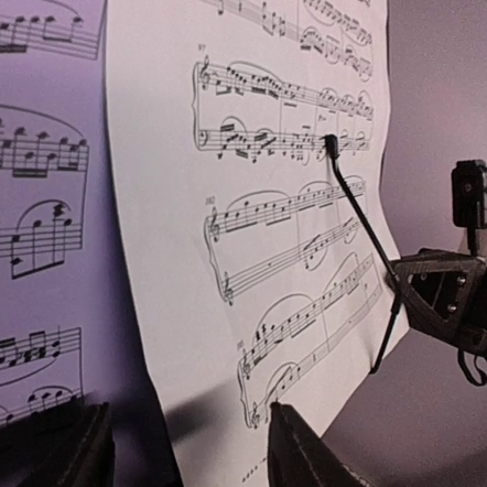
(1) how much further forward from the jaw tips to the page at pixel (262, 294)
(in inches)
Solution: ~2.0 in
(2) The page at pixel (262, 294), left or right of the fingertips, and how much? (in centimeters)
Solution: Right 2.7 cm
